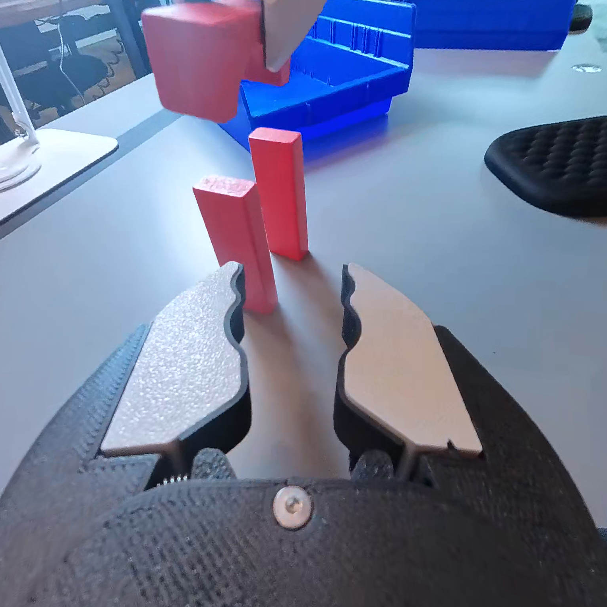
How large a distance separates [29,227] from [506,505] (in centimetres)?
39.0

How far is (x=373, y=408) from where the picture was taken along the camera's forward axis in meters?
0.07

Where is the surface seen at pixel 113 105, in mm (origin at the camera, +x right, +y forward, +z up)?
(-302, 479, 315)

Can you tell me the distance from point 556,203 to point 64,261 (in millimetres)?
399

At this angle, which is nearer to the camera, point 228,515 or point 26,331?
point 228,515

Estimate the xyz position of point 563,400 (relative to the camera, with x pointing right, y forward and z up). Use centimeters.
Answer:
(13.2, 17.1, -4.8)

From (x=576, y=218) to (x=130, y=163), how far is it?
17.24 inches

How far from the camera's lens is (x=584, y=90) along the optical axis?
403mm

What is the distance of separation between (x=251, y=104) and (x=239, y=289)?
0.42m

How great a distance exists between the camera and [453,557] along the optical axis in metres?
0.05

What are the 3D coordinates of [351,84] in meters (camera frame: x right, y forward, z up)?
(0.048, 0.324, 0.231)

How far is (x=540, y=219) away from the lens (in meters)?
0.26

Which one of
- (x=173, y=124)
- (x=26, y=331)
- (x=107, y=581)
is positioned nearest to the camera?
(x=107, y=581)

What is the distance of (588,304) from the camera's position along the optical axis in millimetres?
205

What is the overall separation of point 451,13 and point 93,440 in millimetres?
761

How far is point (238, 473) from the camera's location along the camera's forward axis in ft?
0.52

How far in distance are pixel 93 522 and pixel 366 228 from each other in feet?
0.81

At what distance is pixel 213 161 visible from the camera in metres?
0.35

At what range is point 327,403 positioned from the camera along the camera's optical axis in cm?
17.6

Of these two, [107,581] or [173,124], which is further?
[173,124]

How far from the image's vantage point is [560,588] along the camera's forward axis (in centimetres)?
4.8

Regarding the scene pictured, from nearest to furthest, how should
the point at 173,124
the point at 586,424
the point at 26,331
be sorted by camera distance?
the point at 586,424 → the point at 26,331 → the point at 173,124
